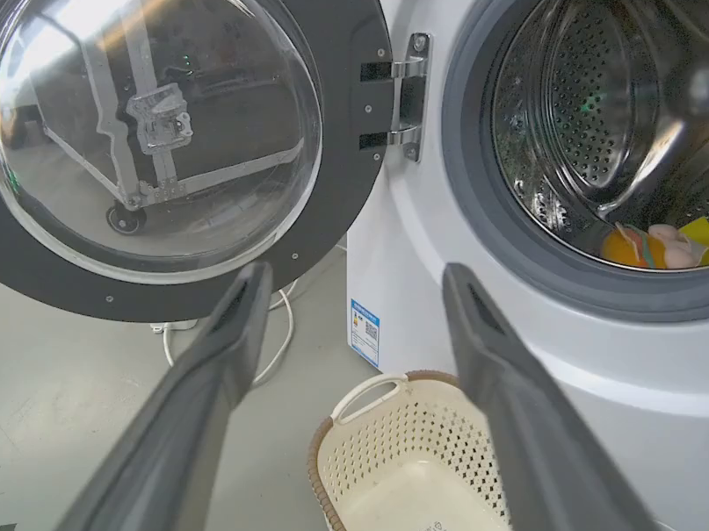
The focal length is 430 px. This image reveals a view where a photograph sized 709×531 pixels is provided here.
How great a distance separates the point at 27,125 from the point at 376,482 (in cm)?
57.3

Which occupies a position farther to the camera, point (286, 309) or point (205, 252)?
point (286, 309)

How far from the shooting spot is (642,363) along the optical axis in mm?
401

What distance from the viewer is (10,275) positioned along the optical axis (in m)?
0.41

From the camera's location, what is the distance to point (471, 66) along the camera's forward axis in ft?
1.38

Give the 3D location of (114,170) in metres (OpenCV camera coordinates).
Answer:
(-0.207, -0.082, 0.361)

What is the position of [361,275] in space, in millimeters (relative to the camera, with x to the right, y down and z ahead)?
(10, 15, 668)

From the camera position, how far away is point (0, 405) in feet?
2.30

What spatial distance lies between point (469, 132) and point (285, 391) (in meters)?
0.51

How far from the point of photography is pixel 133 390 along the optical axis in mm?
740

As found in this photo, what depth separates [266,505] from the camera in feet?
1.90

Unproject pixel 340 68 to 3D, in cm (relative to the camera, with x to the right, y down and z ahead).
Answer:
(-1.4, -19.6, 41.8)

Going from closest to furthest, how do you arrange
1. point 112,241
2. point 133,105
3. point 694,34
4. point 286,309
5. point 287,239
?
point 133,105
point 112,241
point 287,239
point 694,34
point 286,309

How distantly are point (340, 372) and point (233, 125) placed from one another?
0.52m

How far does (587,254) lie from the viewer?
46.0cm

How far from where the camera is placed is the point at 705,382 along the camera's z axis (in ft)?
1.20

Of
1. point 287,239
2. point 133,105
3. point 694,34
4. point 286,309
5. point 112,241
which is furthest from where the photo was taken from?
point 286,309

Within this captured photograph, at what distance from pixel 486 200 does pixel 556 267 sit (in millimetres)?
103

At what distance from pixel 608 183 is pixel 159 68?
2.313 feet

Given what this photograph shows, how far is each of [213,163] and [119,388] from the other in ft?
1.83

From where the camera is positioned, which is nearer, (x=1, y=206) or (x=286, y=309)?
(x=1, y=206)

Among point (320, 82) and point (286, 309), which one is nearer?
point (320, 82)

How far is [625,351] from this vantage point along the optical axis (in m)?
0.41
